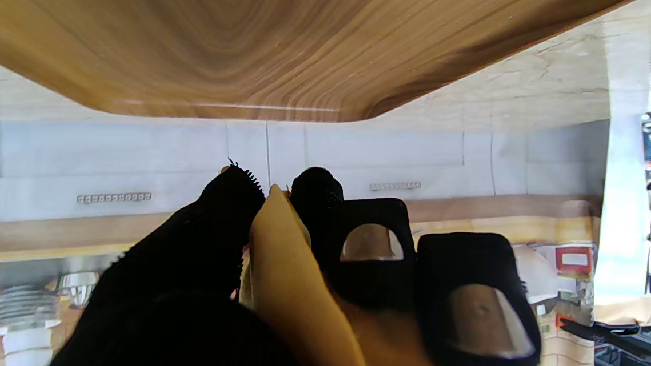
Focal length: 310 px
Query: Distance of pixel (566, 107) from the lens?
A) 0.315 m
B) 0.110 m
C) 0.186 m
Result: A
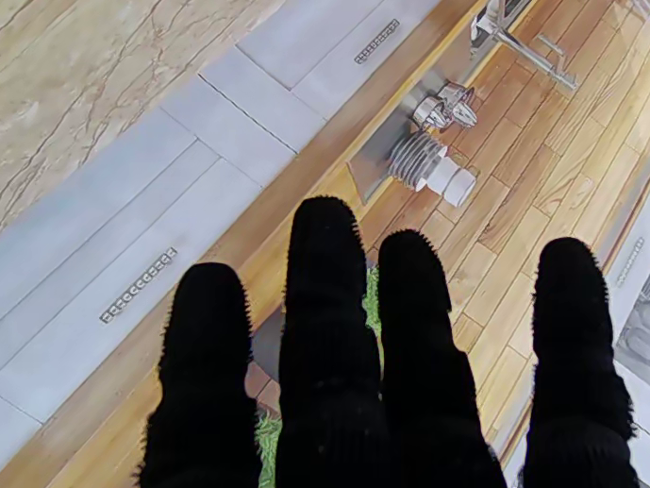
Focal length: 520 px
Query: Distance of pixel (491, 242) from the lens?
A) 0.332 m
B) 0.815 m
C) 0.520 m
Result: C
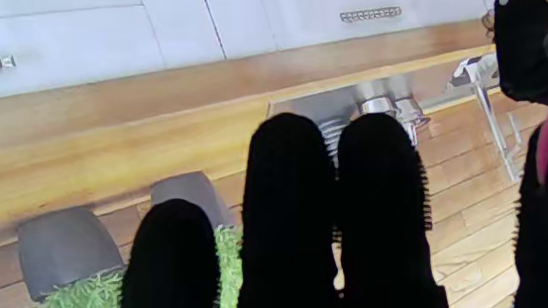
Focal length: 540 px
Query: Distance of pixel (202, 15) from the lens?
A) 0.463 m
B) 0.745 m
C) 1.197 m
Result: A
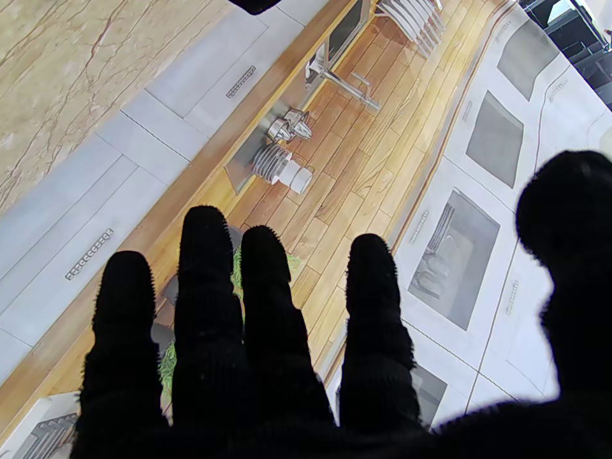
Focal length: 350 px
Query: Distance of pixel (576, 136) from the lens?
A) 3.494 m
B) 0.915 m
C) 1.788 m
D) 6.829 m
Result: B
